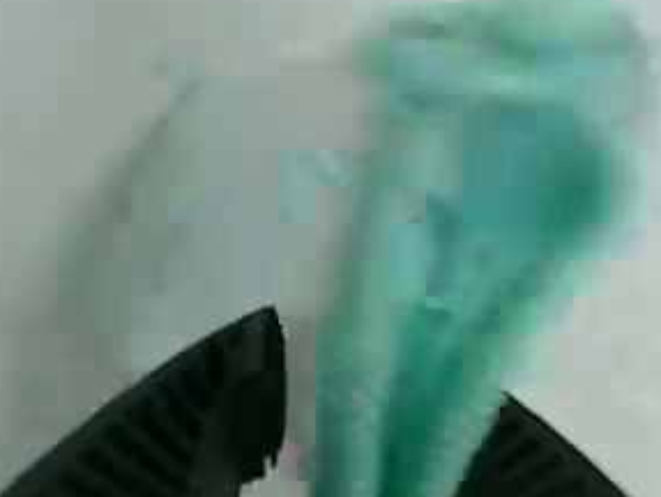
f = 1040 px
Input: For the spot at pixel (143, 327) and the spot at pixel (196, 364), how much farther from the camera is the first?
Output: 8.2 inches.
Input: What's the camera's distance to the spot at pixel (120, 21)?
Output: 13.8 inches.
Input: Range to the spot at pixel (381, 19)?
Output: 13.1 inches.
Input: Find out if the spot at pixel (28, 139) is farther than 8 inches from the camera
Output: Yes.
Input: what is distance of the spot at pixel (629, 171) to the camera
Output: 12.2 inches.
